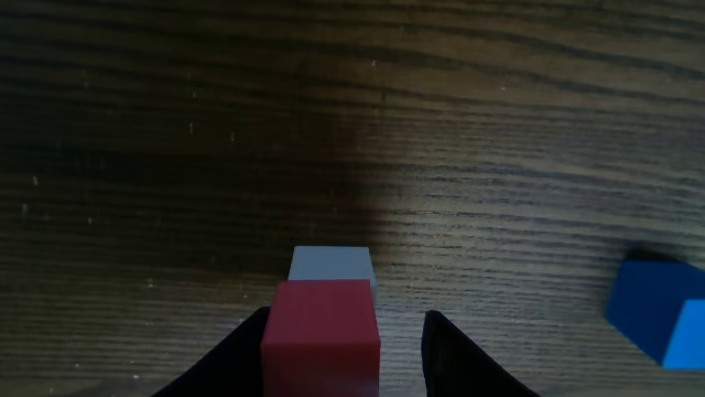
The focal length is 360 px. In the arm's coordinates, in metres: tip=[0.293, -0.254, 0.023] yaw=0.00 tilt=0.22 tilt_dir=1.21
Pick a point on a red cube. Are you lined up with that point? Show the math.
Red cube: at (320, 338)
Where the gripper would land: (341, 273)
Gap right in the image ≈ -0.007 m
Gap up in the image ≈ 0.015 m, ignoring height (the point only appears below the landing spot because of the viewpoint)
Image right, in the arm's axes = (cos(yaw), sin(yaw)) = (cos(0.00), sin(0.00)) = (1.000, 0.000)
Image up, in the arm's axes = (-sin(yaw), cos(yaw)) = (0.000, 1.000)
Move = gap right × image right + gap up × image up = -0.007 × (1.000, 0.000) + 0.015 × (0.000, 1.000) = (-0.007, 0.015) m
Goal = tip + move = (0.293, -0.254) + (-0.007, 0.015) = (0.286, -0.239) m
Distance to move = √((-0.007)² + 0.015²) = 0.017 m
Lined up (within 0.02 m)? 0.017 < 0.02, so yes
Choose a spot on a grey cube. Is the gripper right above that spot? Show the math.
Grey cube: at (329, 265)
Where the gripper would land: (341, 273)
Gap right in the image ≈ -0.005 m
Gap up in the image ≈ 0.012 m
Image right, in the arm's axes = (cos(yaw), sin(yaw)) = (cos(0.00), sin(0.00)) = (1.000, 0.000)
Image up, in the arm's axes = (-sin(yaw), cos(yaw)) = (0.000, 1.000)
Move = gap right × image right + gap up × image up = -0.005 × (1.000, 0.000) + 0.012 × (0.000, 1.000) = (-0.005, 0.012) m
Goal = tip + move = (0.293, -0.254) + (-0.005, 0.012) = (0.288, -0.242) m
Distance to move = √((-0.005)² + 0.012²) = 0.013 m
Lined up (within 0.02 m)? 0.013 < 0.02, so yes
